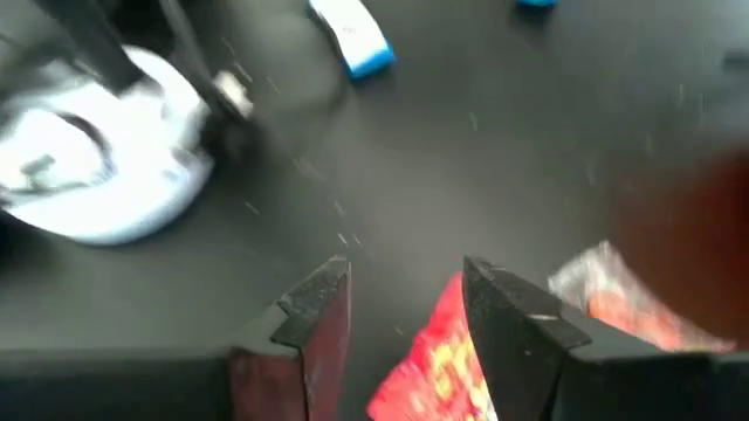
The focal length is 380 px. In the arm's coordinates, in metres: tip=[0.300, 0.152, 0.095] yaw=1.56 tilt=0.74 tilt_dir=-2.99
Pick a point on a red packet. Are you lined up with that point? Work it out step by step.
Red packet: at (439, 363)
Where the gripper would land if lowered vertically: (421, 309)
Offset right in the picture ≈ 0.008 m
Offset up in the picture ≈ -0.027 m
Picture right, in the arm's axes = (cos(yaw), sin(yaw)) = (cos(1.56), sin(1.56)) = (0.011, 1.000)
Picture up, in the arm's axes = (-sin(yaw), cos(yaw)) = (-1.000, 0.011)
Move = offset right × picture right + offset up × picture up = 0.008 × (0.011, 1.000) + (-0.027) × (-1.000, 0.011) = (0.027, 0.008) m
New position = tip + move = (0.300, 0.152) + (0.027, 0.008) = (0.327, 0.160) m
Length of the move = √(0.027² + 0.008²) = 0.028 m
Lined up (within 0.02 m)? 0.028 ≥ 0.02, so no
